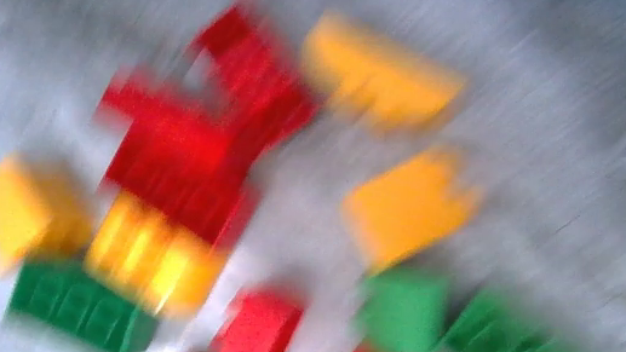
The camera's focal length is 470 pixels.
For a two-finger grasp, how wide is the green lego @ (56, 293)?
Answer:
Close to 2.7cm.
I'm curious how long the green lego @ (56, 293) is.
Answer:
It comes to about 6.8cm.
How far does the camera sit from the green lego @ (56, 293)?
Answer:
21.5cm.
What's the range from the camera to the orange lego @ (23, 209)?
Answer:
About 20.9cm.
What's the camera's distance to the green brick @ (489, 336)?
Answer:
That's 17.9cm.
